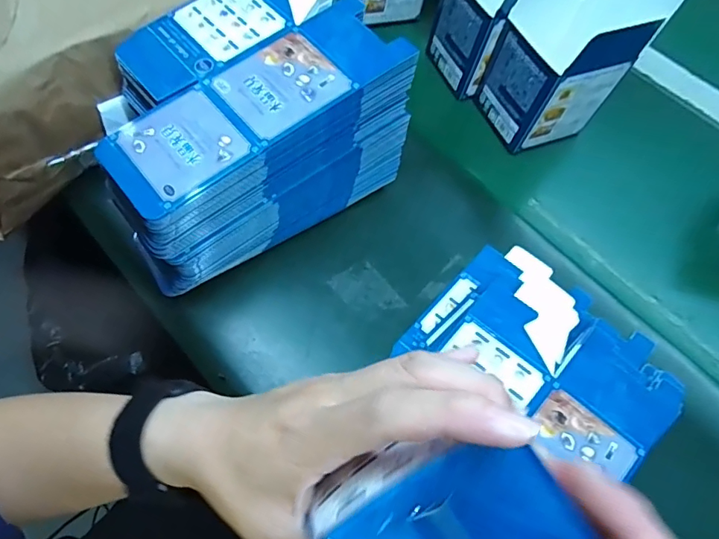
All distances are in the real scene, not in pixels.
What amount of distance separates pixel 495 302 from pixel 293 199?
0.603 ft

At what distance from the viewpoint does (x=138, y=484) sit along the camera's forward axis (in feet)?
0.685

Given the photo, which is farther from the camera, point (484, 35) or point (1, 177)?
point (484, 35)

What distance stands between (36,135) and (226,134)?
17.8 centimetres

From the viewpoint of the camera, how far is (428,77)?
55.5 centimetres

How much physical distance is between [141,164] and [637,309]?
1.389ft

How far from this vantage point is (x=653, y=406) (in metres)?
0.380

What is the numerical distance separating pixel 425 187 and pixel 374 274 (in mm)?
112

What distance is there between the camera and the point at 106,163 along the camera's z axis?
1.046 feet

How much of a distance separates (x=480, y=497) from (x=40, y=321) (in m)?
0.618

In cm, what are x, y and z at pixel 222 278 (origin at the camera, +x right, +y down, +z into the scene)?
(-12.2, 0.8, 40.8)

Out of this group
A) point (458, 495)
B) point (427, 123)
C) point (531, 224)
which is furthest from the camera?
point (427, 123)

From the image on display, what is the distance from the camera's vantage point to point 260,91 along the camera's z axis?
1.163 ft

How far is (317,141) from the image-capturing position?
37.2cm

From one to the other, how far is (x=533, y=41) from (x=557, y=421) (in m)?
0.317

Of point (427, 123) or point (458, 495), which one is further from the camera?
point (427, 123)

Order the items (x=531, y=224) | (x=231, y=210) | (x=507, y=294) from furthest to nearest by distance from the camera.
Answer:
(x=531, y=224) > (x=507, y=294) > (x=231, y=210)

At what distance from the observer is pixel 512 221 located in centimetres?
47.8

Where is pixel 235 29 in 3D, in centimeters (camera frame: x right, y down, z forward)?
(-9.9, -18.6, 38.2)

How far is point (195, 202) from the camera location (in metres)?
0.323

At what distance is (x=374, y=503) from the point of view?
0.153m

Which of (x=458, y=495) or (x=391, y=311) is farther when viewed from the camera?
(x=391, y=311)

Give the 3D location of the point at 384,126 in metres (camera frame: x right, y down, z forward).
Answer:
(0.018, -0.119, 0.422)
